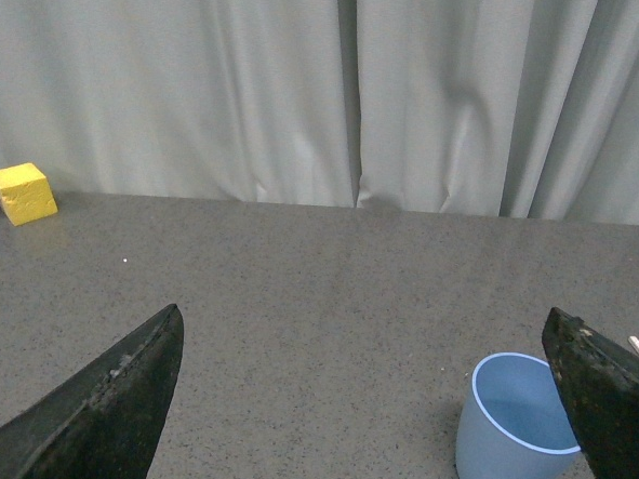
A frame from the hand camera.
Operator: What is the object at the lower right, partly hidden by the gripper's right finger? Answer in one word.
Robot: Cup
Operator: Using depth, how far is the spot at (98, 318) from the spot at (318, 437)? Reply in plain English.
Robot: Straight line: 0.270 metres.
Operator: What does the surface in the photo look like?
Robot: It is a flat, dark grey surface with fine speckles.
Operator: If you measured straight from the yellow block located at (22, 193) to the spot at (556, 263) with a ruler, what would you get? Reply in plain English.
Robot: Around 0.749 metres.
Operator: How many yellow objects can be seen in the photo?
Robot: Just one
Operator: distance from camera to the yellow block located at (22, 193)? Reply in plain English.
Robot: Somewhere near 0.589 metres.
